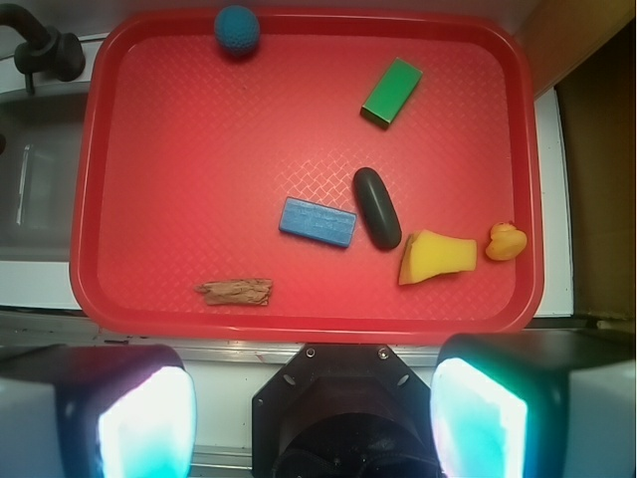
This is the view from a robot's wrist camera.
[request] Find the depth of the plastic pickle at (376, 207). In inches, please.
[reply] 10.7 inches.
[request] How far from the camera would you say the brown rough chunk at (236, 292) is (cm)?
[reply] 28.2 centimeters.
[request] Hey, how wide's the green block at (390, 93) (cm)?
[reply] 3.0 centimeters.
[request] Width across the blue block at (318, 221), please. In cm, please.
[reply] 3.0 centimeters.
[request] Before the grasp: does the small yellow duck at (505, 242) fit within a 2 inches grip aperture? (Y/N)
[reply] Y.
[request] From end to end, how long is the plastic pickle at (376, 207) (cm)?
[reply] 7.4 centimeters.
